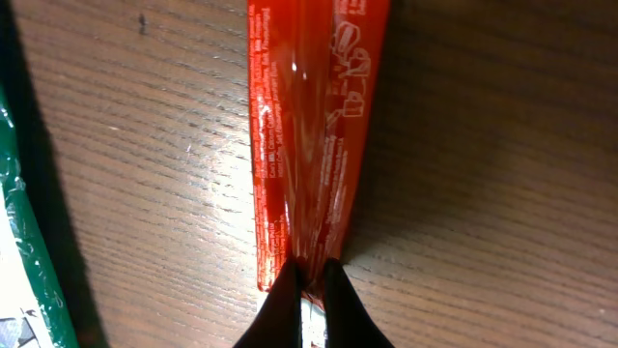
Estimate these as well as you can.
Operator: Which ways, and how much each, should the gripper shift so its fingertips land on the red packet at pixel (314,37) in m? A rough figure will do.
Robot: right: 0.00 metres, then up: 0.07 metres, then back: 0.00 metres
